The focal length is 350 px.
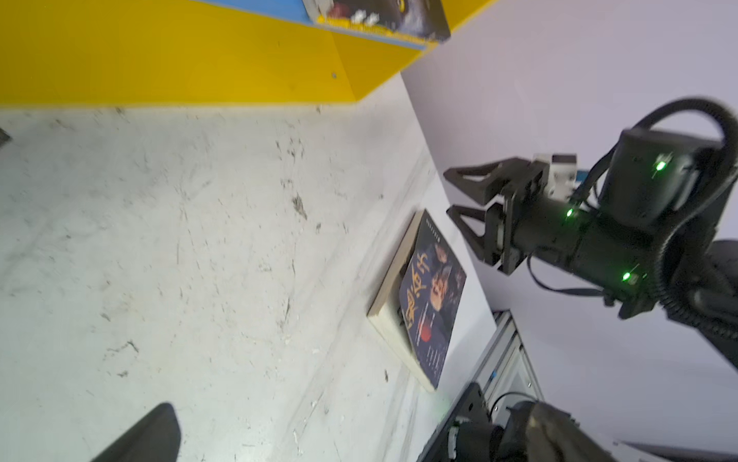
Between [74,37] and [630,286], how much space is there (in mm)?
476

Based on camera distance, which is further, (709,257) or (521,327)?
(521,327)

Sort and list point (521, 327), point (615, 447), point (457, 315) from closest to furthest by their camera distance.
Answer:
point (615, 447) < point (457, 315) < point (521, 327)

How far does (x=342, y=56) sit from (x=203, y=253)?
0.344 meters

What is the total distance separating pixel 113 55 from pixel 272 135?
0.516 ft

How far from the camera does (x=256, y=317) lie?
1.067 feet

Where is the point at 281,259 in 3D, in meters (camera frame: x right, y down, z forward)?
(-0.092, 0.028, 0.363)

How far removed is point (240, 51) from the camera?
378 mm

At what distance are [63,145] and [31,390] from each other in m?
0.159

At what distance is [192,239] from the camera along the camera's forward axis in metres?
0.301

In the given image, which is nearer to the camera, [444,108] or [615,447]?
[615,447]

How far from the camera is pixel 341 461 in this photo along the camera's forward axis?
13.96 inches

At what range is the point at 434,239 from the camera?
21.97 inches

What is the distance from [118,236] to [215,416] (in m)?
0.154

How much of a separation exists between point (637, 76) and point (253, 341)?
61.6cm

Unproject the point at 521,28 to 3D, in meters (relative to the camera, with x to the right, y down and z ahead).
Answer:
(0.251, -0.313, 0.579)

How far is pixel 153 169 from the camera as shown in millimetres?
293

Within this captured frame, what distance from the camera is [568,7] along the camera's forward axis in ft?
1.761

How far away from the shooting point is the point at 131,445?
0.075 metres

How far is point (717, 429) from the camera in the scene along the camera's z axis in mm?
609

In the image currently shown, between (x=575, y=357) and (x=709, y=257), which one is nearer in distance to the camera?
(x=709, y=257)

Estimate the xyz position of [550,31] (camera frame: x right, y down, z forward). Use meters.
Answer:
(0.287, -0.297, 0.559)

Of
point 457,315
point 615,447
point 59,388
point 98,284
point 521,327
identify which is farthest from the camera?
point 521,327
